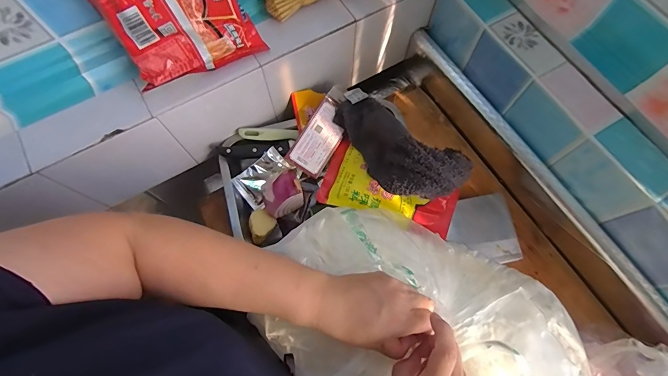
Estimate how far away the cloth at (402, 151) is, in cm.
48.8
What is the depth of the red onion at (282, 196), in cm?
51.7
